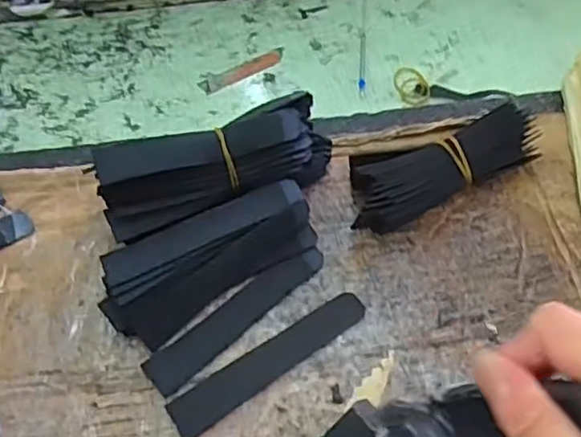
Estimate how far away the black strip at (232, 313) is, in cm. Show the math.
Edges: (153, 384), (313, 247)
Physical size ≈ 11.7 cm
Size in the image = √((313 - 153)² + (384 - 247)²) = 211 px
Focal length ≈ 620 px
Depth = focal length · physical size / size in the image = 620 · 11.7 / 211 = 34.4 cm
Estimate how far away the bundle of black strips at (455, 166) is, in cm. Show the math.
Edges: (354, 200), (536, 137)
Physical size ≈ 12.1 cm
Size in the image = √((536 - 354)² + (200 - 137)²) = 193 px
Depth = focal length · physical size / size in the image = 620 · 12.1 / 193 = 38.9 cm
